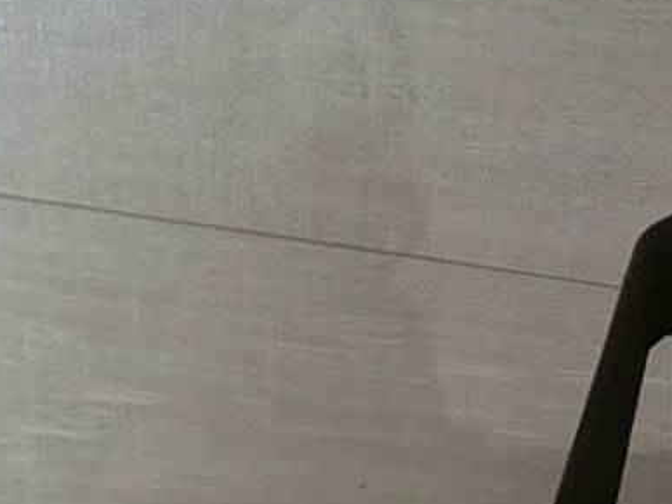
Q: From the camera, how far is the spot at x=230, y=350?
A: approx. 506 millimeters
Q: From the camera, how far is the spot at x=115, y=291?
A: approx. 509 millimeters
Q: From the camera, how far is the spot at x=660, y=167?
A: approx. 428 millimeters
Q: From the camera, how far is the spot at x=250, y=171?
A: approx. 472 millimeters
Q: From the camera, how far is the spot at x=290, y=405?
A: approx. 510 millimeters
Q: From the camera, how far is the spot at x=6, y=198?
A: approx. 504 millimeters
